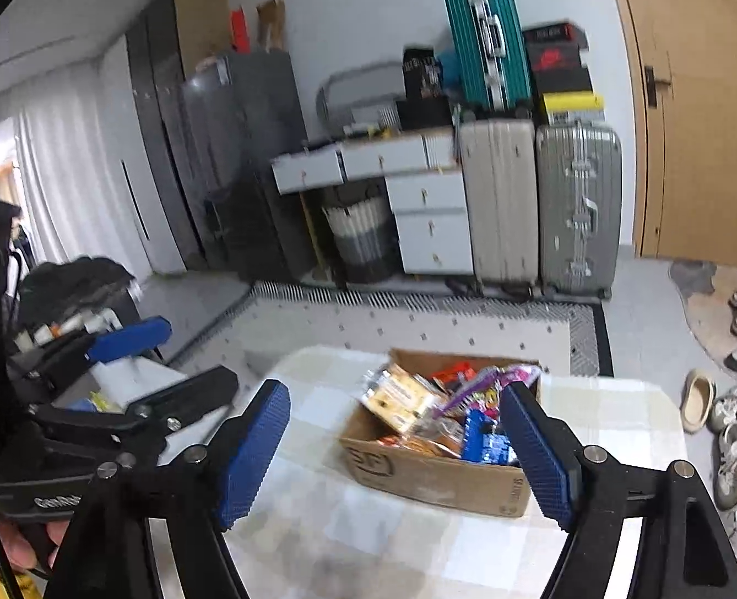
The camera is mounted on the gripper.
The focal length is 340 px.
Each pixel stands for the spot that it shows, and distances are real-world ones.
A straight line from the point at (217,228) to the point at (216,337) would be 0.99 meters long.
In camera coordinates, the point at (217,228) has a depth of 2.48 meters.
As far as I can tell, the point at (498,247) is 1.54 meters from the camera.
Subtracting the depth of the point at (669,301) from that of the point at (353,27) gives 0.46 meters.
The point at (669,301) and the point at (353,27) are 2.48 meters apart.
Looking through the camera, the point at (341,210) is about 1.83 meters away.
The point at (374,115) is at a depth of 1.91 meters.
